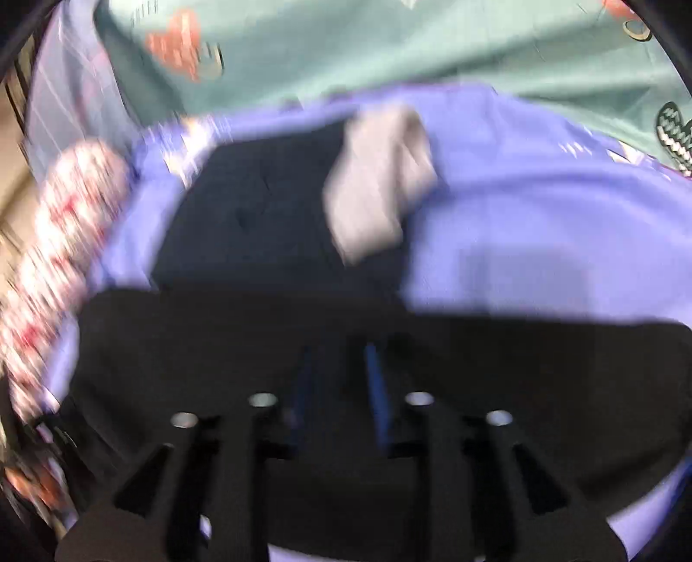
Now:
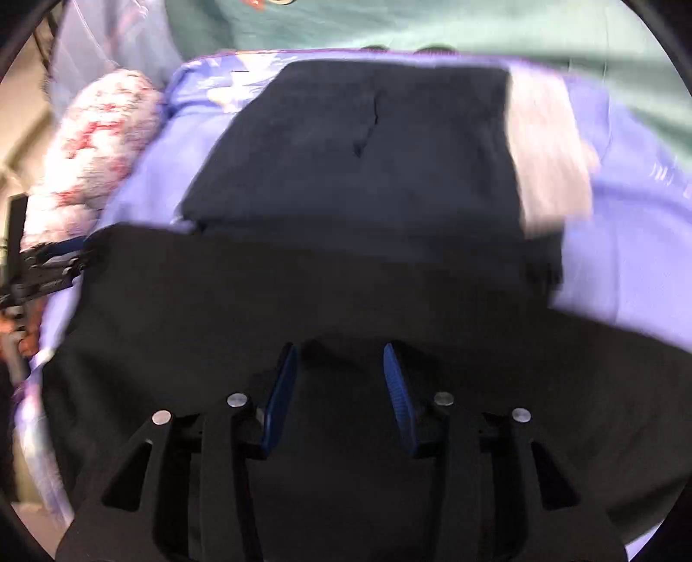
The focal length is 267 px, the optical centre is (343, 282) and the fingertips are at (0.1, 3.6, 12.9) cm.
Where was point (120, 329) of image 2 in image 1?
[115, 374]
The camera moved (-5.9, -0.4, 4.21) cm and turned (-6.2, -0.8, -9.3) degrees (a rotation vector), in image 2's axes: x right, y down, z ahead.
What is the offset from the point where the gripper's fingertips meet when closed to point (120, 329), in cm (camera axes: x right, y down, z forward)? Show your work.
In image 1: (115, 374)
Lens distortion: too large to triangulate
Depth ≈ 17.5 cm
Right of the camera ≈ -20.1 cm
Down from the camera ≈ 4.2 cm
Offset = (right, down, depth) − fingertips = (-20.1, 4.2, 17.5) − (0.1, 3.6, 12.9) = (-20.2, 0.6, 4.6) cm
Between the fingers? no
